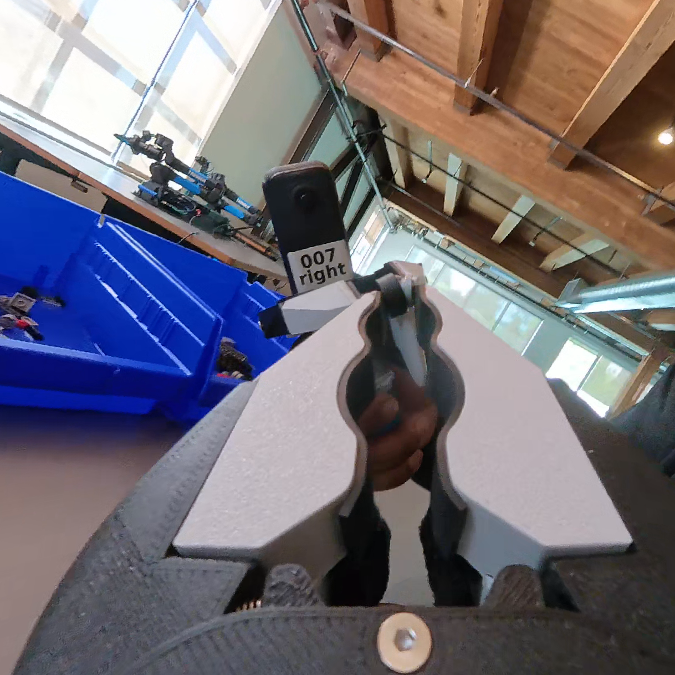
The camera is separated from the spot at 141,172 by 3.99 metres.
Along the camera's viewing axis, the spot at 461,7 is 3.84 metres out.
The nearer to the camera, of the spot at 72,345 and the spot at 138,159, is the spot at 72,345.
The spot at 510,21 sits 3.60 metres from the camera.
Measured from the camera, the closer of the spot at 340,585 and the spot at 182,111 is the spot at 340,585.
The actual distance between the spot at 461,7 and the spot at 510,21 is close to 0.50 metres.
